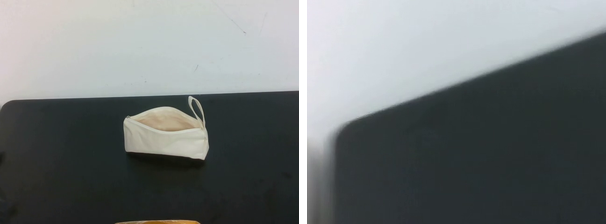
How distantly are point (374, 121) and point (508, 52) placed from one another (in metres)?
0.19

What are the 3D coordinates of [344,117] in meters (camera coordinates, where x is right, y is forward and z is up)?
(-0.141, 0.633, -0.007)

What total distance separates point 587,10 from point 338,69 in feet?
1.00

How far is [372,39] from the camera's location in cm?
56.4

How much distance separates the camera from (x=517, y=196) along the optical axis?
0.47 m

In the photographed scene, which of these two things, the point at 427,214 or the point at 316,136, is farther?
the point at 316,136

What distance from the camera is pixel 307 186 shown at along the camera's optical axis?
603 mm

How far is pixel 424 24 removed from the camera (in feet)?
1.84

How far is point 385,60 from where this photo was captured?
58.5 cm

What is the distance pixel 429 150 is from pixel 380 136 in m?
0.08

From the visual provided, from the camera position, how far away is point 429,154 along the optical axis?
55.1 centimetres

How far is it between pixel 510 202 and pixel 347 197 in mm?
187

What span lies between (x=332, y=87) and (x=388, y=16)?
0.384 ft

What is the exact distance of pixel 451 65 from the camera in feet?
1.98

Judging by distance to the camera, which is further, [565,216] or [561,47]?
[561,47]

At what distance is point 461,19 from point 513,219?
23.8 centimetres

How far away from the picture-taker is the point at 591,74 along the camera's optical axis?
552 millimetres

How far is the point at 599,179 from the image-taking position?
17.99 inches

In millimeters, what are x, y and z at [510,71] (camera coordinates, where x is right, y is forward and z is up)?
(66, 599, 50)

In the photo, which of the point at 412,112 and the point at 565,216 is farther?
the point at 412,112

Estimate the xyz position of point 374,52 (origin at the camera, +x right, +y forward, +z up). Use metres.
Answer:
(-0.094, 0.576, 0.069)
